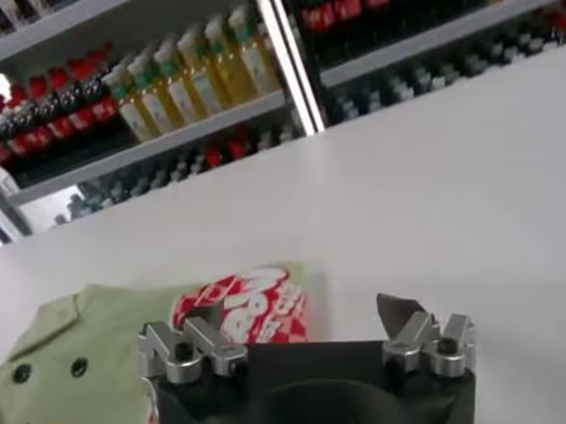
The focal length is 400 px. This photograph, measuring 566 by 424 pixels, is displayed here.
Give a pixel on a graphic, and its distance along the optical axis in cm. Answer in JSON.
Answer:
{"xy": [301, 320], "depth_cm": 27.6}

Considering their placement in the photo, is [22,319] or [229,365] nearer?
[229,365]

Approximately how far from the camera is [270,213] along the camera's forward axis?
416 millimetres

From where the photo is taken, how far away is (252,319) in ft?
0.949

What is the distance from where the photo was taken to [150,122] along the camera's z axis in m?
1.111

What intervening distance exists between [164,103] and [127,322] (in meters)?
0.837

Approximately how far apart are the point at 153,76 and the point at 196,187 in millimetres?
664

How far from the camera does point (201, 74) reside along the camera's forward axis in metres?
1.033

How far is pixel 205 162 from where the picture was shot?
1.237 metres

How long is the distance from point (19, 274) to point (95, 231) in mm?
108

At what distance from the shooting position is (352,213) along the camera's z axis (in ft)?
1.189

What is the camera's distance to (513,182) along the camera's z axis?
0.316 metres

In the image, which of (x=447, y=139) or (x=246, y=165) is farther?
(x=246, y=165)

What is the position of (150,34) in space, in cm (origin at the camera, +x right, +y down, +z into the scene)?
(-42.0, -56.5, 129.7)

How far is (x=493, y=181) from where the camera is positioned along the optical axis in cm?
32.6

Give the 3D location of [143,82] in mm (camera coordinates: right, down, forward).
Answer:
(-362, -335, 1058)

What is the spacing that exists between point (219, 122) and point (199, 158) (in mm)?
228
